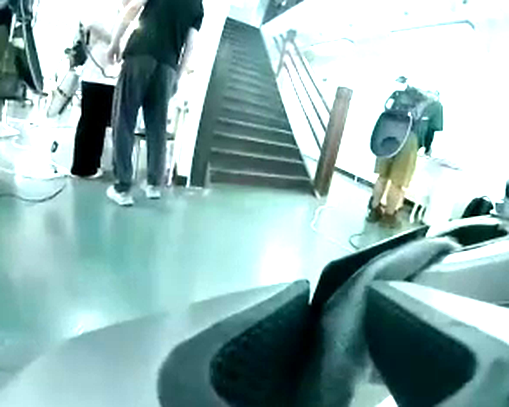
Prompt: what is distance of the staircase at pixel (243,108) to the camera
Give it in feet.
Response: 10.7 ft.

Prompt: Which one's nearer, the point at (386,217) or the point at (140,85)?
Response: The point at (140,85).

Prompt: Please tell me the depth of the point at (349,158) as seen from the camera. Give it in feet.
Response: 13.2 ft.

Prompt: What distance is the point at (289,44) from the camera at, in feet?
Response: 12.3 ft.

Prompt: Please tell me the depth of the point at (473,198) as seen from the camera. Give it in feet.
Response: 7.2 ft.

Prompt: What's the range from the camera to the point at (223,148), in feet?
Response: 9.1 ft.

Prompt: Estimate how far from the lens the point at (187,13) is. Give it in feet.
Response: 4.8 ft.

